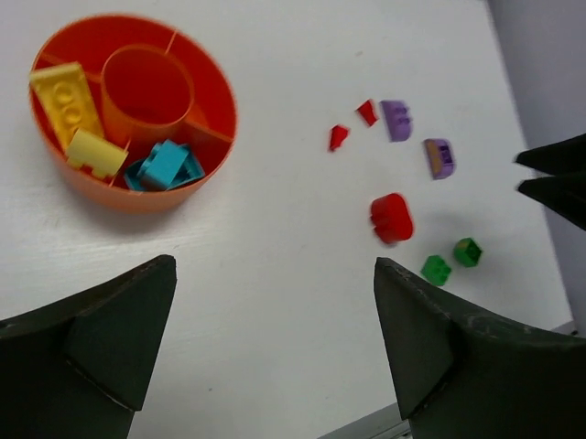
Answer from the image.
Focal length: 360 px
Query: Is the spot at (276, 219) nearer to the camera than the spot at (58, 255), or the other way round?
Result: The spot at (58, 255).
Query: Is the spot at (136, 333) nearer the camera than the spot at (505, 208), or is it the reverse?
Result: That would be the spot at (136, 333).
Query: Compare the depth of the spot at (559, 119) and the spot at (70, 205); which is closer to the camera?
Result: The spot at (70, 205), it seems.
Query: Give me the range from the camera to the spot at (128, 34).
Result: It's roughly 29.0 cm from the lens.
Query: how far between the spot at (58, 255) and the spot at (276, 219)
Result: Around 21.8 cm, point to point.
